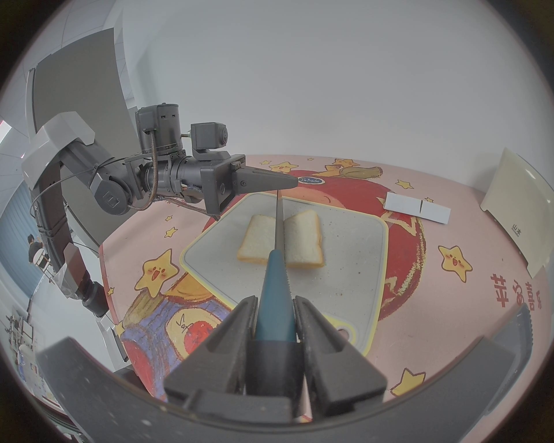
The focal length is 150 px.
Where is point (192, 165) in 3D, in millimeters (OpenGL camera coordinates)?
(-97, 65, -153)

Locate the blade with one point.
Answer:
(278,225)

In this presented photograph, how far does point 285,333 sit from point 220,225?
213mm

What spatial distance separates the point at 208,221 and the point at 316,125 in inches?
15.40

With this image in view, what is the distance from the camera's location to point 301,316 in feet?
0.227

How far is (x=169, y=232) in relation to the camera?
0.849 ft

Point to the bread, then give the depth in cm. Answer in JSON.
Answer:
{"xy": [302, 236], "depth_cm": 18.6}

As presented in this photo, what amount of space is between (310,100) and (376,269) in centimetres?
44.0

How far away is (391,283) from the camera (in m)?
0.130

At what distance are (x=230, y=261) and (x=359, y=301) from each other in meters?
0.155

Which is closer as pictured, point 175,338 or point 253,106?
point 175,338

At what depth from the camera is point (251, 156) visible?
54.7cm

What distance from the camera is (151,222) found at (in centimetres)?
30.2

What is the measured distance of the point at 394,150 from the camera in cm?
31.6

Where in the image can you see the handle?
(277,289)

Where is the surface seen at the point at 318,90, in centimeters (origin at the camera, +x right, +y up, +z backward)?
(11.4, 35.4, -31.5)

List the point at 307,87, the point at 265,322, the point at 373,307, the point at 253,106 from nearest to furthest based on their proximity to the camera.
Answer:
the point at 265,322 → the point at 373,307 → the point at 307,87 → the point at 253,106

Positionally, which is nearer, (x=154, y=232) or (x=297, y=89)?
(x=154, y=232)

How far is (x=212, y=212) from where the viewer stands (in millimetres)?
147

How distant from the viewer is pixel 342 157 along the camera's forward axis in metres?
0.408
